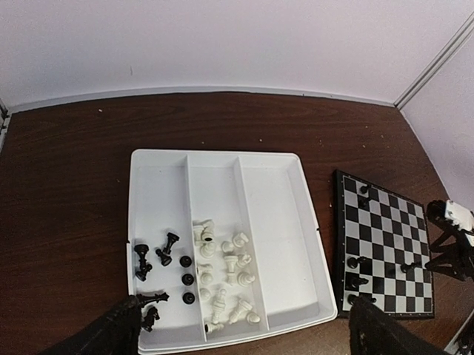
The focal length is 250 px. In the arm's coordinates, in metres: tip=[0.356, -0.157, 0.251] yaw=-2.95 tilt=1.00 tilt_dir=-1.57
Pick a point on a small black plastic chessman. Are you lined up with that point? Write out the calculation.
Small black plastic chessman: at (155, 299)
Where the gripper would land if it went straight down: (195, 317)
Error right in the picture ≈ -0.051 m
Error up in the picture ≈ 0.018 m
Picture right, in the arm's axes = (cos(yaw), sin(yaw)) = (cos(-2.95), sin(-2.95)) = (-0.982, -0.190)
Picture up, in the arm's axes = (-sin(yaw), cos(yaw)) = (0.190, -0.982)
Move = error right × picture right + error up × picture up = -0.051 × (-0.982, -0.190) + 0.018 × (0.190, -0.982) = (0.054, -0.008) m
New position = tip + move = (0.356, -0.157) + (0.054, -0.008) = (0.410, -0.165) m
Length of the move = √(0.054² + (-0.008)²) = 0.055 m
Lined up (within 0.02 m)? 0.055 ≥ 0.02, so no
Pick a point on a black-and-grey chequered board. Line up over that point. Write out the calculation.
Black-and-grey chequered board: at (384, 231)
Where the gripper would land if it went straight down: (195, 317)
Error right in the picture ≈ 0.346 m
Error up in the picture ≈ 0.146 m
Picture right, in the arm's axes = (cos(yaw), sin(yaw)) = (cos(-2.95), sin(-2.95)) = (-0.982, -0.190)
Picture up, in the arm's axes = (-sin(yaw), cos(yaw)) = (0.190, -0.982)
Move = error right × picture right + error up × picture up = 0.346 × (-0.982, -0.190) + 0.146 × (0.190, -0.982) = (-0.312, -0.209) m
New position = tip + move = (0.356, -0.157) + (-0.312, -0.209) = (0.044, -0.366) m
Length of the move = √((-0.312)² + (-0.209)²) = 0.376 m
Lined up already (within 0.02 m)? 0.376 ≥ 0.02, so no
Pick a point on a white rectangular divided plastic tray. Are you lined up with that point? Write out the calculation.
White rectangular divided plastic tray: at (254, 194)
Where the gripper would land if it went straight down: (195, 317)
Error right in the picture ≈ 0.080 m
Error up in the picture ≈ 0.194 m
Picture right, in the arm's axes = (cos(yaw), sin(yaw)) = (cos(-2.95), sin(-2.95)) = (-0.982, -0.190)
Picture up, in the arm's axes = (-sin(yaw), cos(yaw)) = (0.190, -0.982)
Move = error right × picture right + error up × picture up = 0.080 × (-0.982, -0.190) + 0.194 × (0.190, -0.982) = (-0.042, -0.206) m
New position = tip + move = (0.356, -0.157) + (-0.042, -0.206) = (0.314, -0.363) m
Length of the move = √((-0.042)² + (-0.206)²) = 0.210 m
Lined up (within 0.02 m)? 0.210 ≥ 0.02, so no
